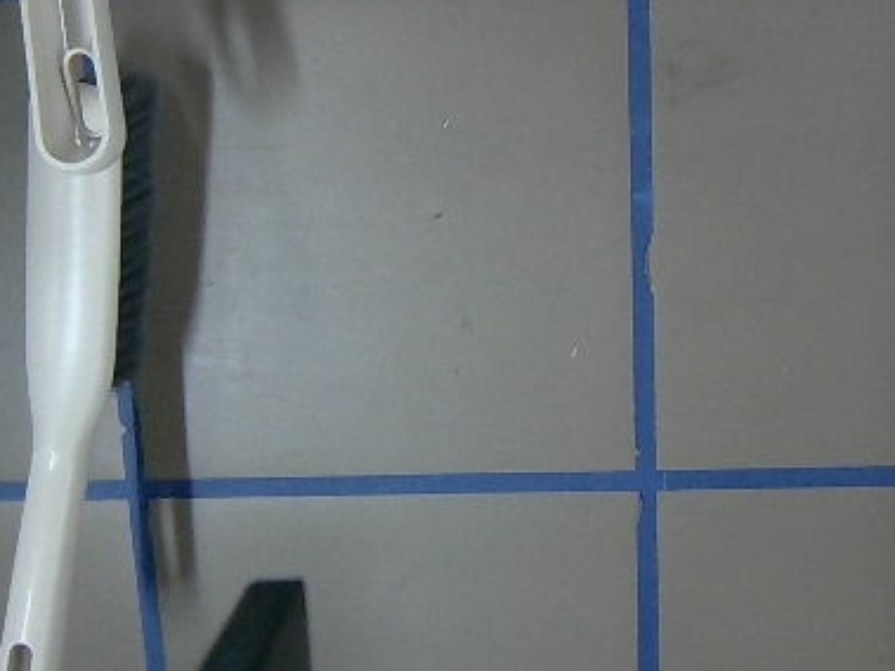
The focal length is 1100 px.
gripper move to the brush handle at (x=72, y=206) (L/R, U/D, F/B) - Left by 211 mm / up by 29 mm / forward by 285 mm.
